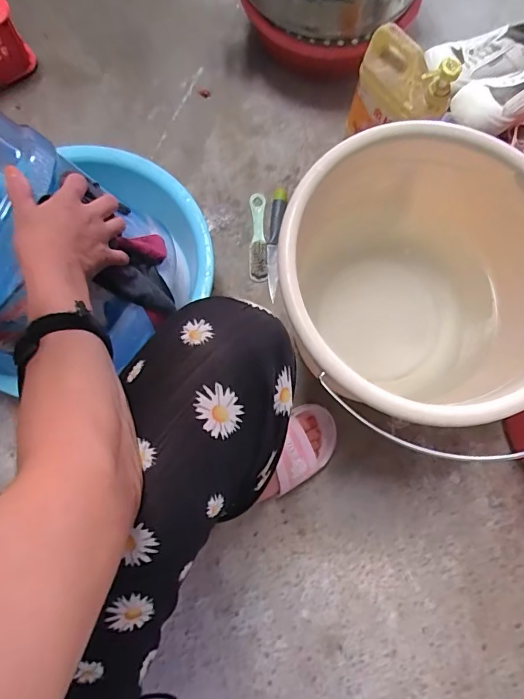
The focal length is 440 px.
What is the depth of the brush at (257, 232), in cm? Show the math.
Opposite edges: (256, 193), (258, 282)
Real size across the line of sight ≈ 15.3 cm
Size in the image = √((258 - 256)² + (282 - 193)²) = 89 px
Distance from the camera = focal length × real size / size in the image = 440 × 15.3 / 89 = 75.6 cm
